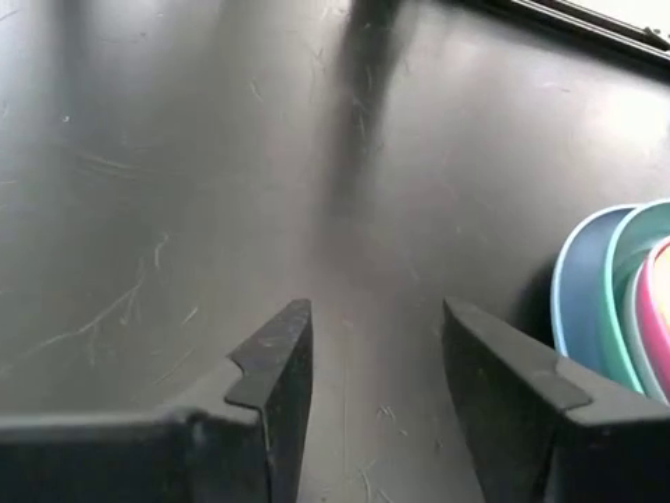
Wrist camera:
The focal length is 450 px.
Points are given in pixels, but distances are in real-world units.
The spot at pixel 67,317 lies at a distance from the spot at pixel 497,429 of about 16.6 centimetres.
The distance from the camera to the spot at pixel 67,317 is 17.6 centimetres.
The vector from the spot at pixel 205,277 to the spot at pixel 285,63 has a length of 19.1 centimetres.
The range offset of the spot at pixel 268,106 beyond the spot at pixel 115,214 is 7.8 centimetres.
distance from the spot at pixel 268,106 to the spot at pixel 115,214 is roughly 12.4 centimetres
From the viewpoint of this photo, the spot at pixel 644,137 is 40.5 centimetres away.
